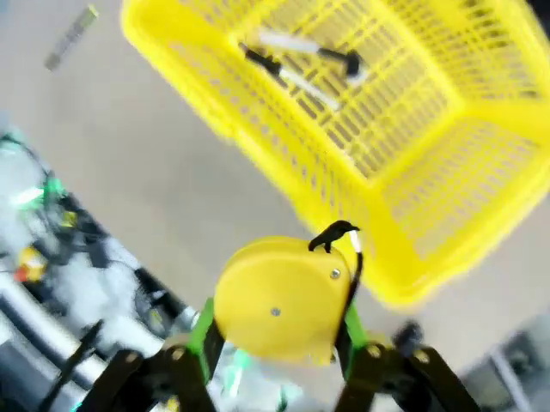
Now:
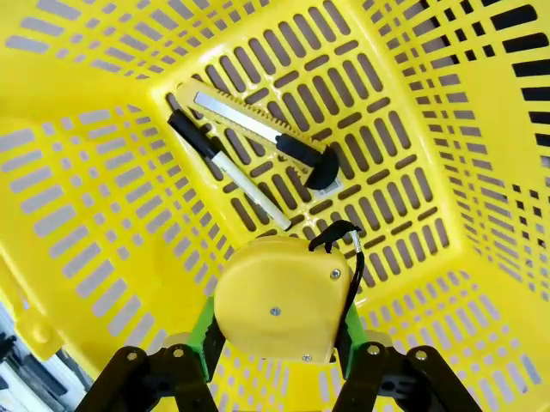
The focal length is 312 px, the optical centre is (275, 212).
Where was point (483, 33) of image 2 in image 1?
out of view
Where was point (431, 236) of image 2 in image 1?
[434, 99]
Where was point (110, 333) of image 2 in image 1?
[262, 131]
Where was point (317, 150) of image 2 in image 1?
[343, 55]
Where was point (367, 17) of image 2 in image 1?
out of view
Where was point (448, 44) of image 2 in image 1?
out of view
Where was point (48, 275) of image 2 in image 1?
[225, 98]
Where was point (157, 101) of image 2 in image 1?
[232, 47]
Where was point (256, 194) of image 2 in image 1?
[312, 89]
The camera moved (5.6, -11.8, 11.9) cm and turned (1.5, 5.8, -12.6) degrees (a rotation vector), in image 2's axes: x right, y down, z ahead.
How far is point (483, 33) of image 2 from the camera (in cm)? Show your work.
Same point in image 1: out of view, so can't triangulate
Estimated depth ≈ 11.1 cm
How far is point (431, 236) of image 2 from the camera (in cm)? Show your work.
Same point in image 1: (434, 99)
Lens distortion: too large to triangulate
Estimated depth ≈ 26.8 cm
